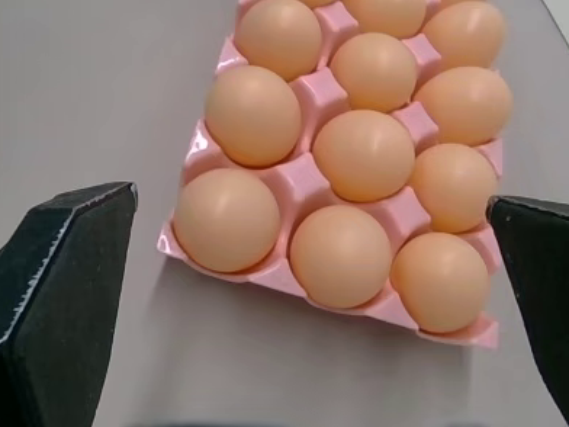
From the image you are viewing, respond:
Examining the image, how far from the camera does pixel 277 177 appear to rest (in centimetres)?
22.8

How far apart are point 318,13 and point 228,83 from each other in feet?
0.237

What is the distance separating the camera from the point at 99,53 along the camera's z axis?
0.876 ft

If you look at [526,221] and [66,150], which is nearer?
[526,221]

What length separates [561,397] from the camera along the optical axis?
87mm

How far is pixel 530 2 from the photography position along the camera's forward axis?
38.2 centimetres

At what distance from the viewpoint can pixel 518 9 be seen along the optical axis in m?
0.375

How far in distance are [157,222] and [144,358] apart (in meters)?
0.055

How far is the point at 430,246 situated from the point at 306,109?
0.254 ft

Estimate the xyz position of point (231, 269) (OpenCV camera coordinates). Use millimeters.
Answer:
(-19, 20, 212)

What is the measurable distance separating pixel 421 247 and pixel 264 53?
0.104m

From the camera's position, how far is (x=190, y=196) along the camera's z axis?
8.20 inches

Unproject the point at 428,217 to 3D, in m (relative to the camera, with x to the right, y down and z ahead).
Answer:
(0.060, 0.001, 0.242)

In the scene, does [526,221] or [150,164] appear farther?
[150,164]

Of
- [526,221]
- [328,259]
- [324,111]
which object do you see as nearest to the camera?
[526,221]

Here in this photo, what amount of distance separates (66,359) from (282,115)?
0.169 meters

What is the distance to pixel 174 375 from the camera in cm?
21.4

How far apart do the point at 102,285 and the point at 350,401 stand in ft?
0.538

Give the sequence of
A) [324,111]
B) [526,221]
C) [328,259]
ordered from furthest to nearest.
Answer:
[324,111] → [328,259] → [526,221]

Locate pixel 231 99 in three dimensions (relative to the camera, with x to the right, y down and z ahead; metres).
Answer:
(-0.021, -0.045, 0.225)

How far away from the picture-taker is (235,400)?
0.217 m

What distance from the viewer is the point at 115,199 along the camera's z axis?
0.295ft

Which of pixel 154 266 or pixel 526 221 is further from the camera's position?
pixel 154 266
